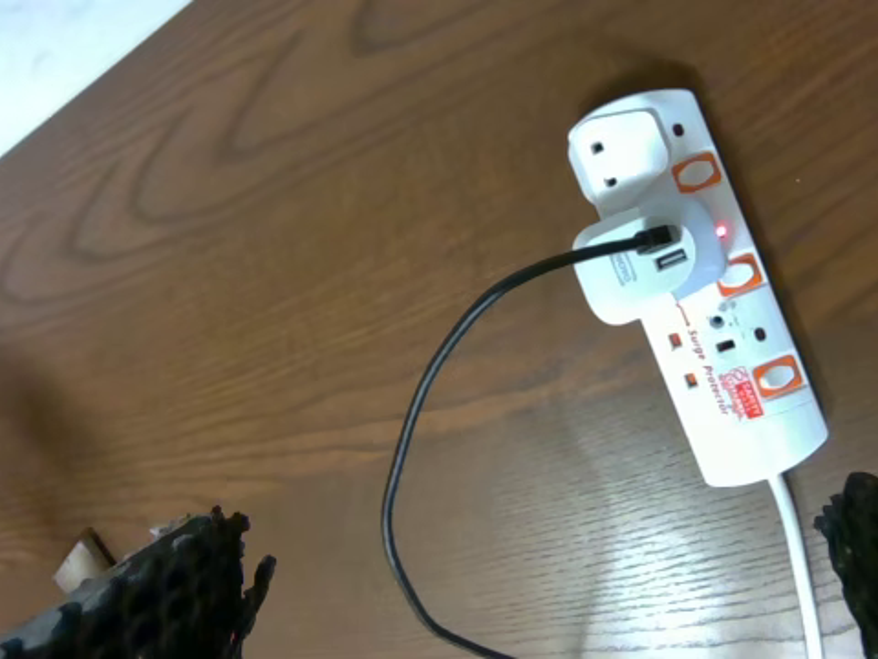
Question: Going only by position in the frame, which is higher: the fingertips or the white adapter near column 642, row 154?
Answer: In the frame, the white adapter near column 642, row 154 appears higher than the fingertips.

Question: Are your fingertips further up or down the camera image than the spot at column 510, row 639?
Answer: The fingertips are further up in the camera image.

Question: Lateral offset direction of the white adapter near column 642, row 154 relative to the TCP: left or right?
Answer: Should be right.

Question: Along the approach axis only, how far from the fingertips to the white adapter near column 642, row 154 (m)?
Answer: Still 0.232 m.

